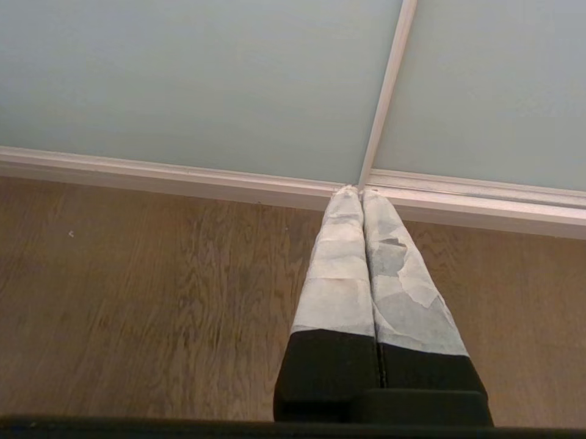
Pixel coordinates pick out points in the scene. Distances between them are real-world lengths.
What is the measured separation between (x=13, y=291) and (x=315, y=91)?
67.3 centimetres

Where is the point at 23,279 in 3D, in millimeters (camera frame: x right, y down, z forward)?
(-508, 114, 774)

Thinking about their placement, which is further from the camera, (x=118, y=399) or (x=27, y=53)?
(x=118, y=399)

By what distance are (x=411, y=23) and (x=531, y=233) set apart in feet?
1.927

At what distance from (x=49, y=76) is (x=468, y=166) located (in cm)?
65.8

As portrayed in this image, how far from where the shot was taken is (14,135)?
76.0cm

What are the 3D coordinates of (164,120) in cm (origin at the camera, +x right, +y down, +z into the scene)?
(-20.7, -16.1, 65.3)

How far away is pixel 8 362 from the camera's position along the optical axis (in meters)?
0.709

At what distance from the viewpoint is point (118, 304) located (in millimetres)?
750

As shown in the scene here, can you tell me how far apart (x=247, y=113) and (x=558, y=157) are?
1.621ft

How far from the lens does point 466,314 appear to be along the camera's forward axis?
735 mm

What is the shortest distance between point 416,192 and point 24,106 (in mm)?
691

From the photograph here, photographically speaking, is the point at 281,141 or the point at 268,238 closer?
the point at 281,141

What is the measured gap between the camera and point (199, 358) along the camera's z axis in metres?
0.705

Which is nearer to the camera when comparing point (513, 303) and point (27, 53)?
point (27, 53)

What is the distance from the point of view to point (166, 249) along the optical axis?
79.7 cm

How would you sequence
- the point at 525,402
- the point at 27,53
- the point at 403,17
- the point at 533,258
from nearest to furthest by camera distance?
the point at 403,17, the point at 27,53, the point at 525,402, the point at 533,258

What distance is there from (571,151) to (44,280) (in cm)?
95.1

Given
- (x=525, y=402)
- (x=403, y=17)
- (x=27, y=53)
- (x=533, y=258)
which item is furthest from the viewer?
(x=533, y=258)

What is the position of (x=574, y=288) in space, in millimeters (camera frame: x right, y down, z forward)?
(579, 143, 755)

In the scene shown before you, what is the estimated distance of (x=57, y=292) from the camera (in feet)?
2.499

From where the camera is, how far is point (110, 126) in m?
0.689

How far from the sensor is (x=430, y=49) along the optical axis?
0.447 m
